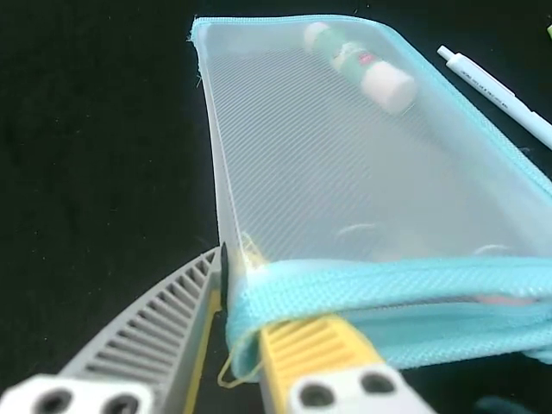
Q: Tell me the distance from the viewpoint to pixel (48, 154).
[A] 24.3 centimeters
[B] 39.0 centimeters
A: A
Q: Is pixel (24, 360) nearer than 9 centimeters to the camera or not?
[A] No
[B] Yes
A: A
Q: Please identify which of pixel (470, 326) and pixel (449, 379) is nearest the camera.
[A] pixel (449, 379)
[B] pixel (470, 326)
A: B
